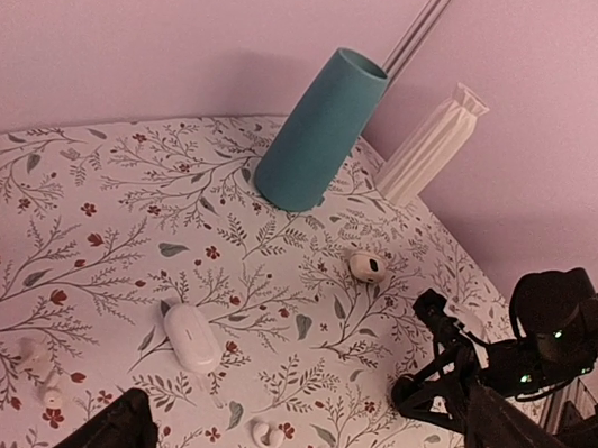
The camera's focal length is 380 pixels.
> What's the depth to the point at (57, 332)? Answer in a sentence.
From where the picture was taken, the point at (57, 332) is about 10.5 in away.
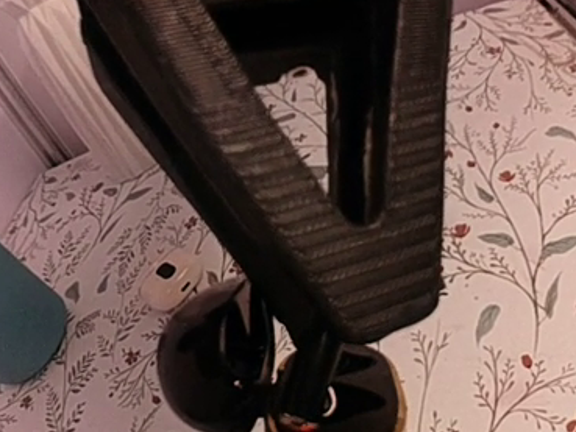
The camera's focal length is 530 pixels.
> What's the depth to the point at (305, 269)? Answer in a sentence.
From where the picture was taken, the point at (305, 269) is about 2.7 in away.
